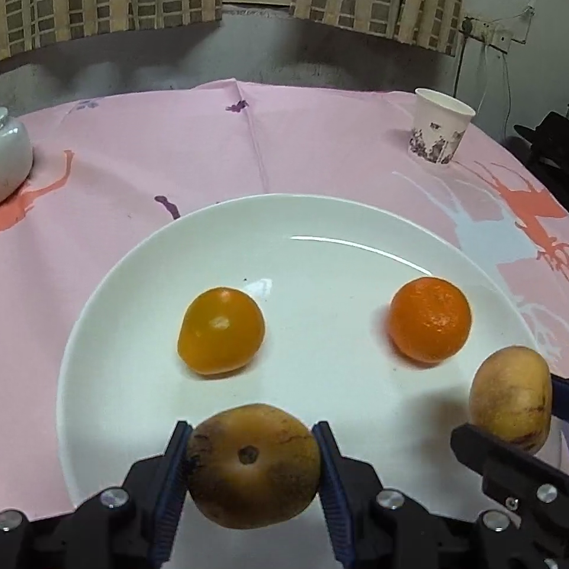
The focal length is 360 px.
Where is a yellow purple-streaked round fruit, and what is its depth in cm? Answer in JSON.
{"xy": [509, 399], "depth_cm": 10.4}
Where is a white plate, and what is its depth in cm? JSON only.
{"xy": [309, 241], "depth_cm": 22.7}
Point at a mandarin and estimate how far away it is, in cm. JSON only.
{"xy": [429, 318], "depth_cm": 16.7}
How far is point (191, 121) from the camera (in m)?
0.361
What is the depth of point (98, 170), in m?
0.292
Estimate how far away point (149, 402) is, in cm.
16.7
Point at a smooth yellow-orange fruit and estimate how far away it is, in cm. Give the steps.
Location: (219, 330)
Endpoints: (208, 377), (235, 289)
Size in the image = √((235 − 208)² + (377 − 289)²) = 92 px
Real size ≈ 4.3 cm
Distance = focal length × real size ÷ size in the image = 360 × 4.3 ÷ 92 = 16.8 cm
